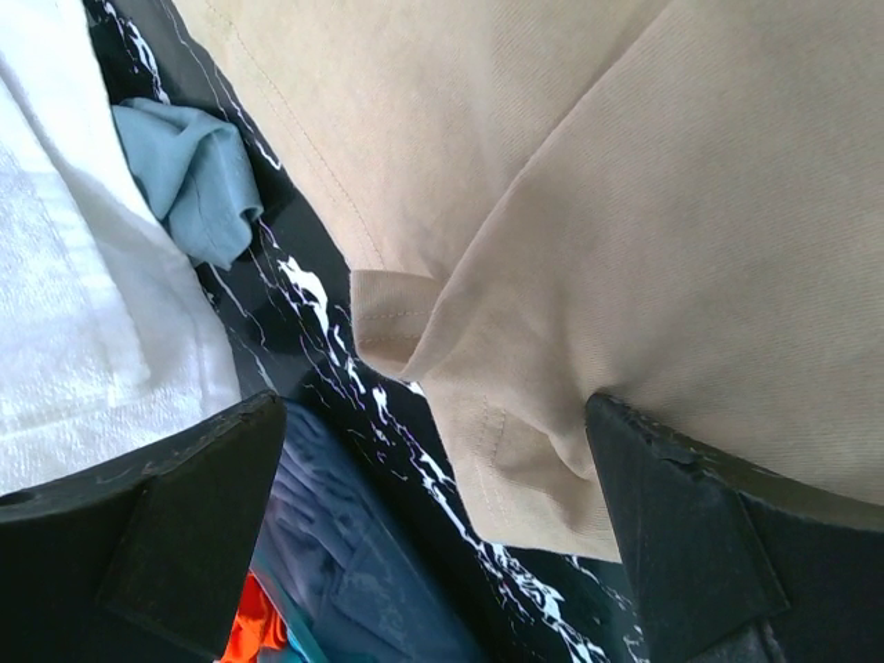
Prompt: Is the blue-grey garment at (x=185, y=155) located at the right of the gripper, in this picture? (yes/no)
Response: no

Prompt: Is the white cloth at (x=115, y=348) located at the right of the gripper, in this picture? (yes/no)
Response: no

Prompt: Is the tan t-shirt at (x=578, y=199) located at the right of the gripper, in this picture? (yes/no)
Response: yes

Prompt: I need the approach-axis distance from the fingertips to the blue-grey garment at (x=185, y=155).
Response: About 5.5 inches.

Prompt: Distance from the jaw tips to the white cloth at (x=115, y=348) along the approach axis?
Response: 2.5 inches from the fingertips.

